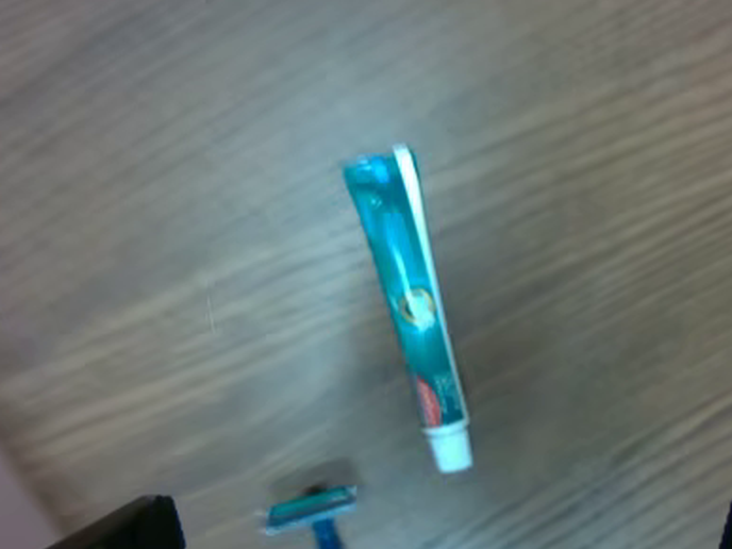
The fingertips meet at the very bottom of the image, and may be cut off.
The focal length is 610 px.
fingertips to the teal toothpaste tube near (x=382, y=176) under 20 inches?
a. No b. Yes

b. Yes

